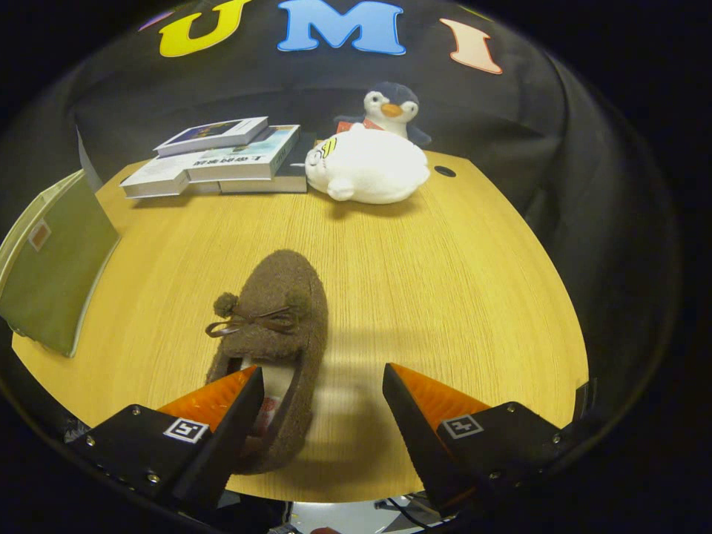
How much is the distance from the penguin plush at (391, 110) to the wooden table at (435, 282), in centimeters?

Roughly 34.3 centimeters

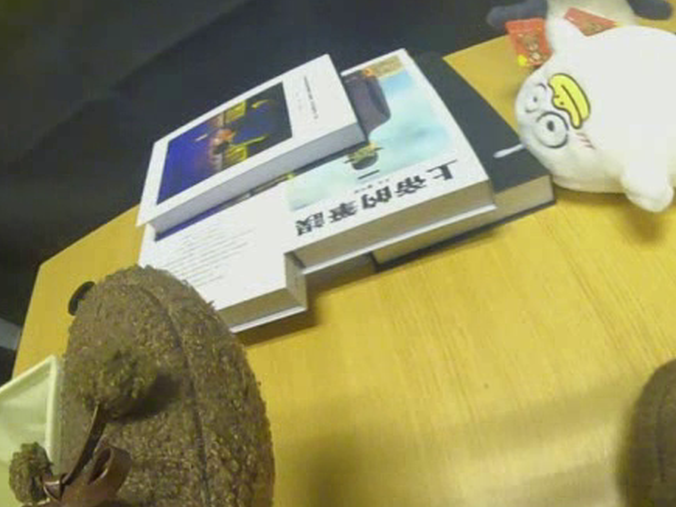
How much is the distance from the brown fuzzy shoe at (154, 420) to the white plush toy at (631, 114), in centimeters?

Roughly 36.4 centimeters

